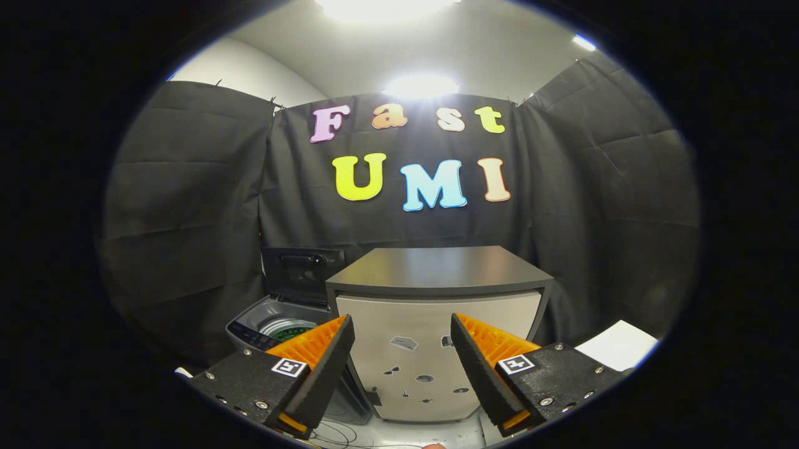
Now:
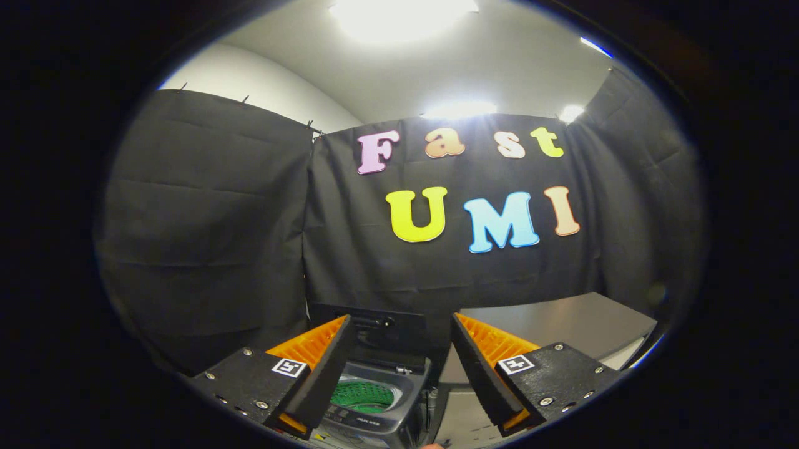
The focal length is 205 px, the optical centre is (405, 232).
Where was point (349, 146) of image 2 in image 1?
[305, 118]
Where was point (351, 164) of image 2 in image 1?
[305, 134]
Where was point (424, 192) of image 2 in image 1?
[366, 157]
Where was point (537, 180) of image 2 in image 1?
[473, 151]
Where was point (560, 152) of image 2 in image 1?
[502, 129]
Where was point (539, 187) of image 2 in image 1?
[474, 157]
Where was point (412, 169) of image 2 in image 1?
[358, 138]
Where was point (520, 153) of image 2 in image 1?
[460, 127]
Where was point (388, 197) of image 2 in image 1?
[334, 161]
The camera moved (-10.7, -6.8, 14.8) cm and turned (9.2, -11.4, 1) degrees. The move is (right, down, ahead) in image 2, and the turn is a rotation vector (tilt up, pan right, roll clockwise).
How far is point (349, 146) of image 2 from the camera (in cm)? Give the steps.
Same point in image 1: (305, 118)
Lens distortion: too large to triangulate
Depth: about 116.7 cm
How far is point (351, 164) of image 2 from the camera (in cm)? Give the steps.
Same point in image 1: (305, 134)
Lens distortion: too large to triangulate
Depth: about 112.8 cm
